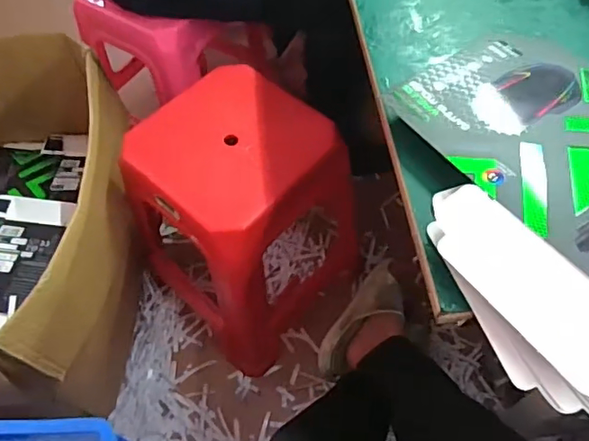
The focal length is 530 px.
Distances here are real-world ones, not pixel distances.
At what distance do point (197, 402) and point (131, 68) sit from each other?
889mm

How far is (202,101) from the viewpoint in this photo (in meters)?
0.974

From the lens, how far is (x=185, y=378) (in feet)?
3.855

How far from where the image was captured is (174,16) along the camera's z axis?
1.093 m

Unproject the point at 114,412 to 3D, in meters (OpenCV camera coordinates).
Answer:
(-0.388, 0.415, 1.139)

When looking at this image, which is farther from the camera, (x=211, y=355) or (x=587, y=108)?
(x=211, y=355)

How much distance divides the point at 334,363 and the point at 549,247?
69.7cm

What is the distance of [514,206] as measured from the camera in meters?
0.442

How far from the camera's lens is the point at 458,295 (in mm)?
438

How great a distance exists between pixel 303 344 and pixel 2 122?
34.15 inches

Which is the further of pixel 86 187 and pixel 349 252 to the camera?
pixel 349 252

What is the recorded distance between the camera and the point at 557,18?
605 millimetres

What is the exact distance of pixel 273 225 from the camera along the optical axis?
2.798 ft

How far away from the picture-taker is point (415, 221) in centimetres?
47.9

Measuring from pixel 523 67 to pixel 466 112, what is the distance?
88mm

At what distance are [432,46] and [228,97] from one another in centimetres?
45.9

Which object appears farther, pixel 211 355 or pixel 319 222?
pixel 319 222

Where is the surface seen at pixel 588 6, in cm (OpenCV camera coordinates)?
(34.7, -25.2, 62.2)

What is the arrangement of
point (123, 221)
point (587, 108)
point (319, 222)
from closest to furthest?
point (587, 108), point (123, 221), point (319, 222)

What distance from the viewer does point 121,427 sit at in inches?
44.43

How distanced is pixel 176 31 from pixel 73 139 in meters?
0.394

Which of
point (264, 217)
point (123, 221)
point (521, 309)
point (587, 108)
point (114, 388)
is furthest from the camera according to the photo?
point (114, 388)

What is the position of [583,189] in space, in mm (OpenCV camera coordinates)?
(242, -26, 442)
